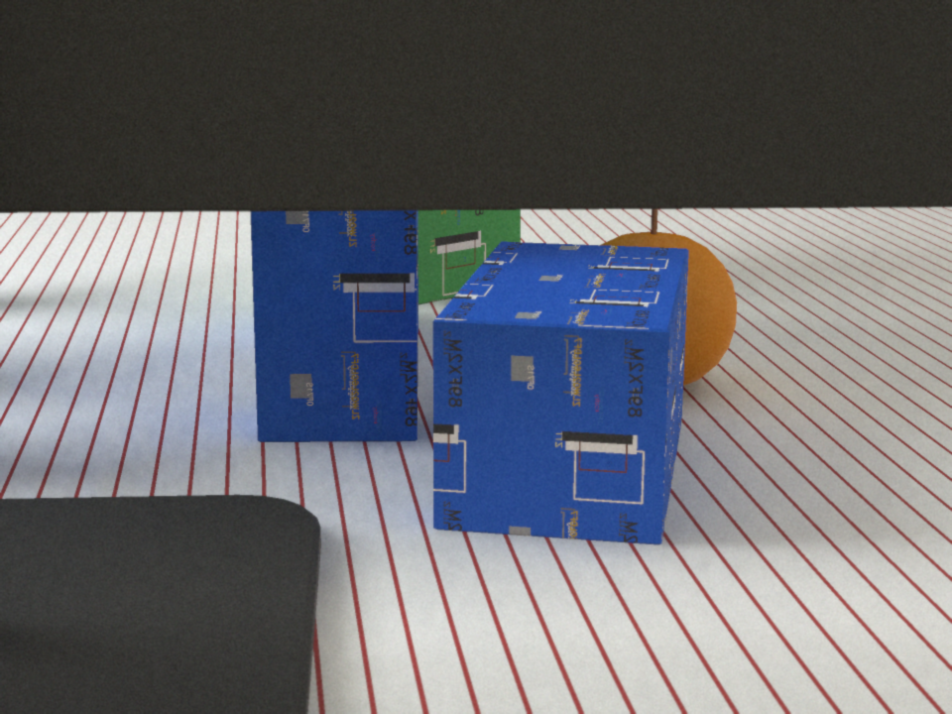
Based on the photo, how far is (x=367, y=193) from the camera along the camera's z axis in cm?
37.1

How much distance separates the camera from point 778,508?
0.499 meters

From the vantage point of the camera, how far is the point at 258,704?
1.146ft

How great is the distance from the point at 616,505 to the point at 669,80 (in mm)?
146

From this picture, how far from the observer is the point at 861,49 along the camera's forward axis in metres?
0.370

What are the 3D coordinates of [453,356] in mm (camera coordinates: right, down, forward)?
(-7, 0, 464)

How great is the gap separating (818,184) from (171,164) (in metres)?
0.153

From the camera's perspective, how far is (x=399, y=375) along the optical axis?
555mm

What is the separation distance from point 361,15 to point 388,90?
0.059ft

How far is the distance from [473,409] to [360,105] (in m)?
0.128

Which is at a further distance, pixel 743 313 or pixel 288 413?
pixel 743 313

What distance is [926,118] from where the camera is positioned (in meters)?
0.375

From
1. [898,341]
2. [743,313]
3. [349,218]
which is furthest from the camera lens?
[743,313]

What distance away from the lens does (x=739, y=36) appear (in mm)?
367

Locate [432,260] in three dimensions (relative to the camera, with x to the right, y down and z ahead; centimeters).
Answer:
(-2.1, -4.7, 76.9)

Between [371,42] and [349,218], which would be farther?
[349,218]

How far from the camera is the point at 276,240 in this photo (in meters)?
0.542
